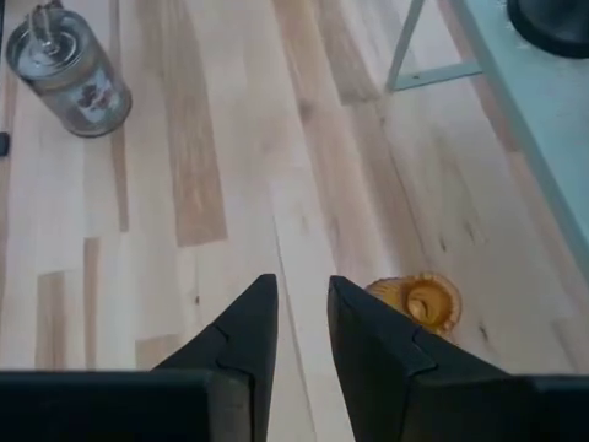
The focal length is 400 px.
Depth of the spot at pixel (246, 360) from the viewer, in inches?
2.4
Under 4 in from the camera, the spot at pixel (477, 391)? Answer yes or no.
yes
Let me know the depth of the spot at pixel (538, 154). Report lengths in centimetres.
21.1
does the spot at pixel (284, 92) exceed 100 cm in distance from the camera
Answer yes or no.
no
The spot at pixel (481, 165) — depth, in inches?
14.8
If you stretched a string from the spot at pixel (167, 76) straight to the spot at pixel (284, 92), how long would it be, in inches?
5.1
